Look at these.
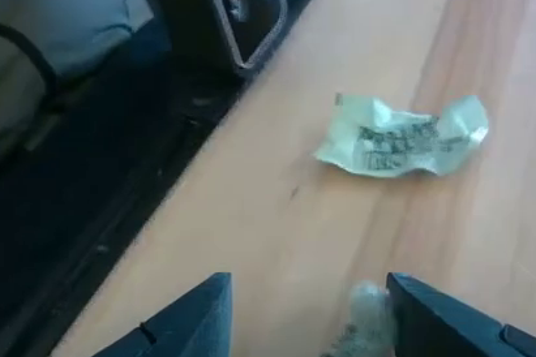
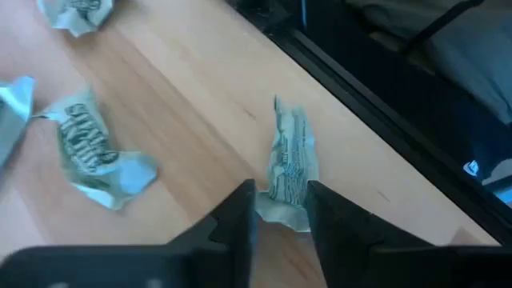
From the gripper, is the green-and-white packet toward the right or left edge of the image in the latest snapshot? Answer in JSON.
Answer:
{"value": "left"}
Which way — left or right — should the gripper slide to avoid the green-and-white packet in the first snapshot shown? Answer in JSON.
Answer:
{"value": "left"}
